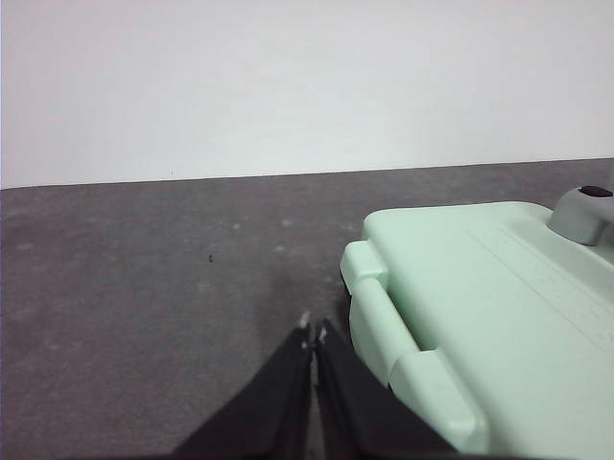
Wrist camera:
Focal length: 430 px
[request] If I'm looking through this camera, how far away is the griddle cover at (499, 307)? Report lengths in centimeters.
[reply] 24.0
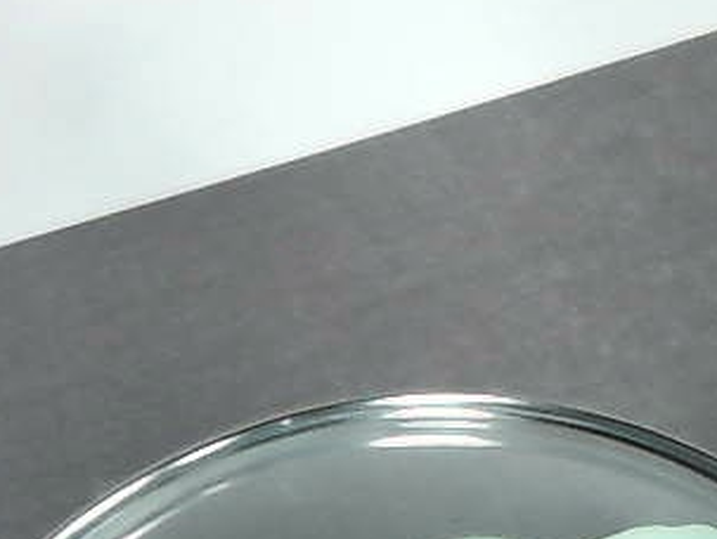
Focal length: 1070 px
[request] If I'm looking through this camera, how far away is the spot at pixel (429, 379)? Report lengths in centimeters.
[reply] 54.8
